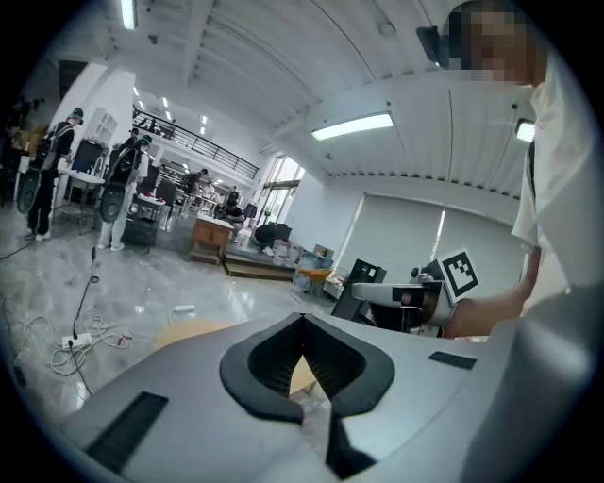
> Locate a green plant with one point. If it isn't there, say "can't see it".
can't see it
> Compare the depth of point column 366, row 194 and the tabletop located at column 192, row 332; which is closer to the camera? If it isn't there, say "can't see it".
tabletop located at column 192, row 332
